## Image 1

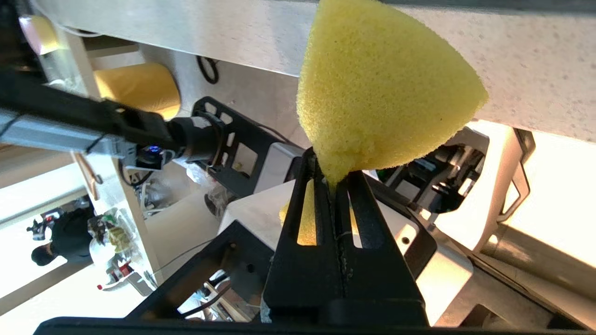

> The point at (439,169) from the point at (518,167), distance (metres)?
0.215 metres
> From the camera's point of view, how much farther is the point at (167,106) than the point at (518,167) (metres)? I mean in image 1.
1.289 metres
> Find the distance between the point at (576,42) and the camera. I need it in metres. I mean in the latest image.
0.254 metres
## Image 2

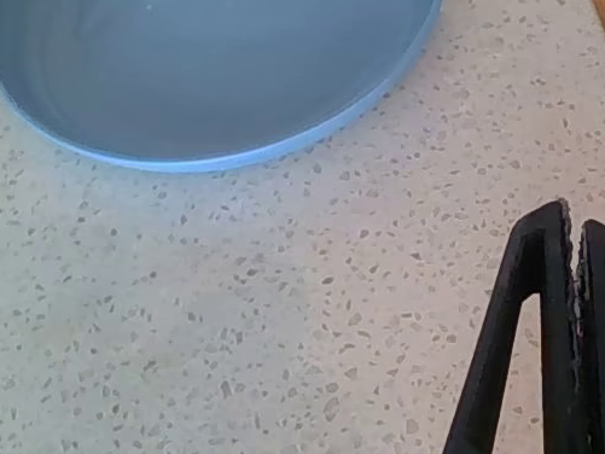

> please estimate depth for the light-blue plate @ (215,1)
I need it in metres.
0.404 metres
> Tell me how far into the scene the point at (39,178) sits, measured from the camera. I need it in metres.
0.370 metres
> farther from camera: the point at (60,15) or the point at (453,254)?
The point at (60,15)
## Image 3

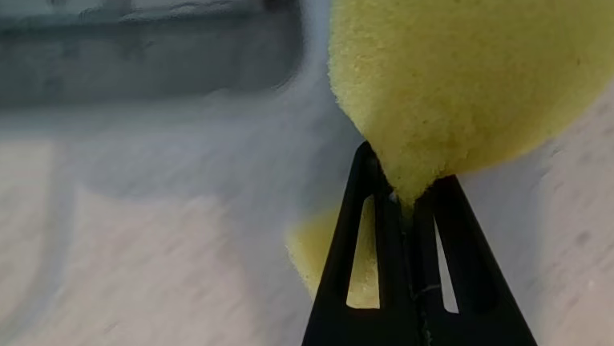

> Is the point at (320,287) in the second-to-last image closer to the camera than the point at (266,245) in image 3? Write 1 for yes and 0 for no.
0
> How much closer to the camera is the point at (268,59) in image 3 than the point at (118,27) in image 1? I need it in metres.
0.548 metres
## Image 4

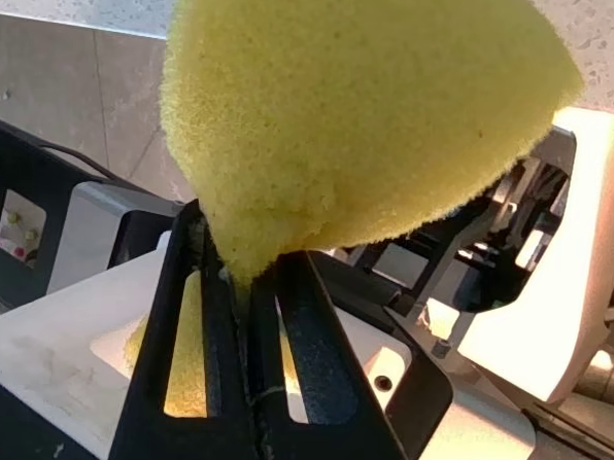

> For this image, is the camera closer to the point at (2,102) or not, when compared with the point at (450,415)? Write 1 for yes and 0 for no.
0
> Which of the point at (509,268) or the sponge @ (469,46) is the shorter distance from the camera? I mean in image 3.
The sponge @ (469,46)
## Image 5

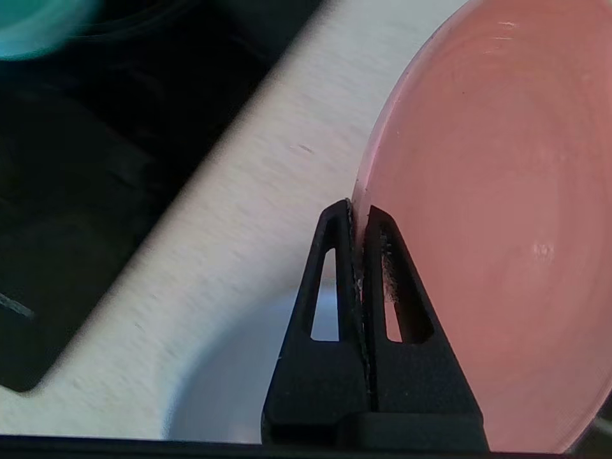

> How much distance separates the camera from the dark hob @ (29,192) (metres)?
0.225 metres
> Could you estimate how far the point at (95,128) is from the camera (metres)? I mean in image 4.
1.632 metres
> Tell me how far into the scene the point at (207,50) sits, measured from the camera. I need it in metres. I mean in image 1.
0.528 metres
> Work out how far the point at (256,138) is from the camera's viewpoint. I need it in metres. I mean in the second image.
0.349 metres
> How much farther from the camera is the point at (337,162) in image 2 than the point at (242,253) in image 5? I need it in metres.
0.070 metres
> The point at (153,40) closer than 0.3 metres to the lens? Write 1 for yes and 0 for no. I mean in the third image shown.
1
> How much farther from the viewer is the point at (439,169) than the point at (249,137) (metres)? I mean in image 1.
0.419 metres
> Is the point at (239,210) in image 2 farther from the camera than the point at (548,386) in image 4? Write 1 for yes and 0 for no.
0
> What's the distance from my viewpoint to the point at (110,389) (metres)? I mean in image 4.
0.285 metres
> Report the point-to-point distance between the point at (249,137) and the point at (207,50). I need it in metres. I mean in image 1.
0.168 metres
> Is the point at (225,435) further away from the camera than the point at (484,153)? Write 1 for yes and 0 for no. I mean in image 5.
1
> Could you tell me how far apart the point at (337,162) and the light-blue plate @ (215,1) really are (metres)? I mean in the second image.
0.118 metres
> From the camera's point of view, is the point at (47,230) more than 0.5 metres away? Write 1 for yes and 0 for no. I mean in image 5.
0
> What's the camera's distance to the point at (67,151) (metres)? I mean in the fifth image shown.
0.228 metres
